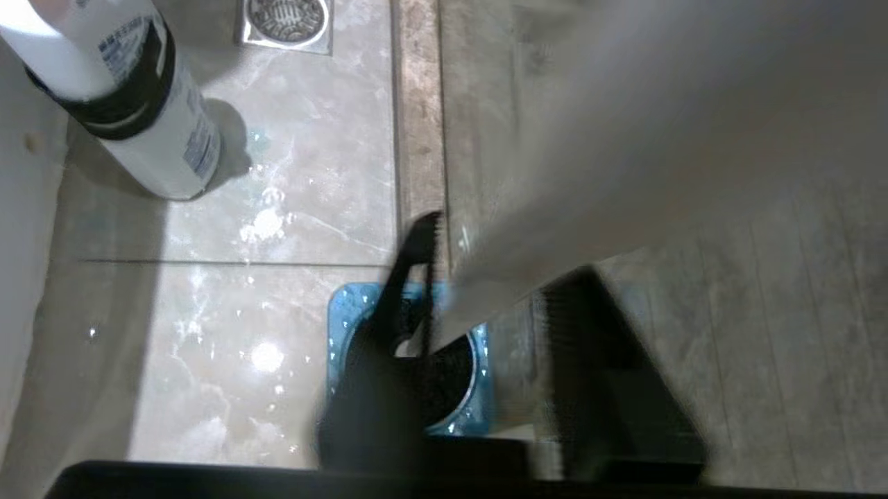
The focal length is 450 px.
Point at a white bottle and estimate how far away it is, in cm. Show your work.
Location: (132, 103)
Edge pixels: (78, 121), (167, 25)
Span in pixels = sqrt((167 - 78)**2 + (121 - 25)**2) = 131 px
Physical span ~ 8.3 cm
Distance from the camera = focal length * physical span / span in pixels = 450 * 8.3 / 131 = 28.5 cm
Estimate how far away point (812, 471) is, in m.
0.515
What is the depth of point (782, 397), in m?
0.528
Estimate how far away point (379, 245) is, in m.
0.464
